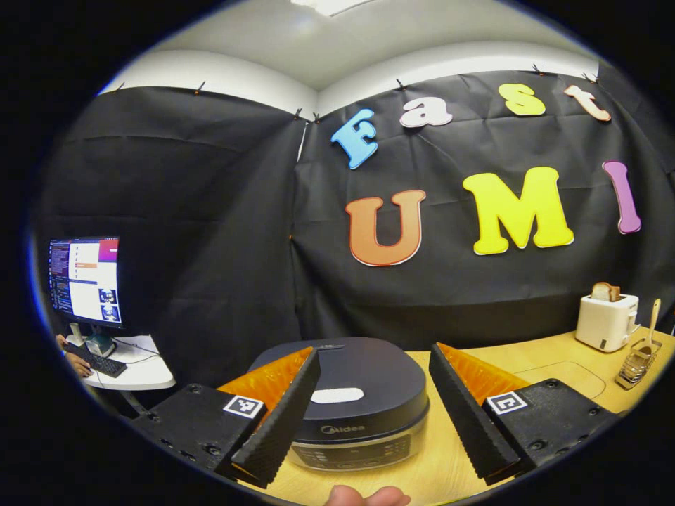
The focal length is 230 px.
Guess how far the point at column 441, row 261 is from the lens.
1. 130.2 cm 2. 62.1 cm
2
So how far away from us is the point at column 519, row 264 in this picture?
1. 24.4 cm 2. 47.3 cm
2
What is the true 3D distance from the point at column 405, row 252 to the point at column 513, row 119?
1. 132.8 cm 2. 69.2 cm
2
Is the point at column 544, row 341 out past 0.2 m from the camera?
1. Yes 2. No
1
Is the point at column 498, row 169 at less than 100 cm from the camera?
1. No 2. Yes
2
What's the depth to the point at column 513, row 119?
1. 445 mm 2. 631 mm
1
